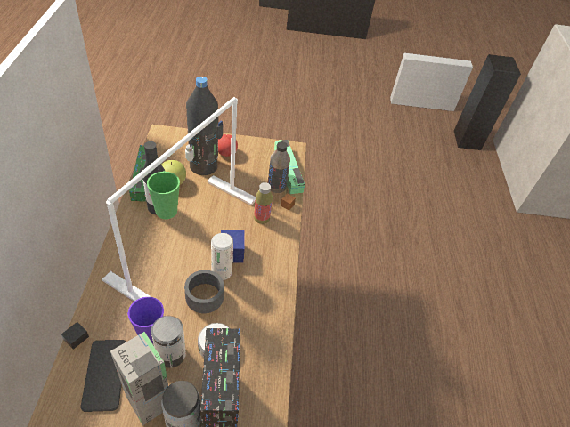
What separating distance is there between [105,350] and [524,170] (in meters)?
2.076

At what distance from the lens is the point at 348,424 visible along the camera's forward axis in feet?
5.414

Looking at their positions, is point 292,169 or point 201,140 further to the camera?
point 292,169

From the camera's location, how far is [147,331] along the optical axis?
1.055 m

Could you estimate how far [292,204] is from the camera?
144.0 cm

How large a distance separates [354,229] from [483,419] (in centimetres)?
90.0

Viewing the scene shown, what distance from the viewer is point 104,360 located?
107.4 centimetres

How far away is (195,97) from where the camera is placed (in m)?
1.319

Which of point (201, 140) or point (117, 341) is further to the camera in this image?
point (201, 140)

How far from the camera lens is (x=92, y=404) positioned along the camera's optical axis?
39.74 inches

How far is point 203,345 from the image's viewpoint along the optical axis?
109.5cm

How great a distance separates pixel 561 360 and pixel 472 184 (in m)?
0.940

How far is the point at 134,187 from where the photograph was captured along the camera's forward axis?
4.549 feet

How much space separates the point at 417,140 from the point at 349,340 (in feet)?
4.286

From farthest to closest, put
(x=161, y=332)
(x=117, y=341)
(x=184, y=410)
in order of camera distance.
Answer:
(x=117, y=341) → (x=161, y=332) → (x=184, y=410)

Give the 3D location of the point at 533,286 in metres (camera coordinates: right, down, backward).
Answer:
(1.046, 0.310, -2.120)

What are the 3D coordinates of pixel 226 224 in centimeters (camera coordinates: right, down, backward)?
(-16.4, 3.1, -138.2)
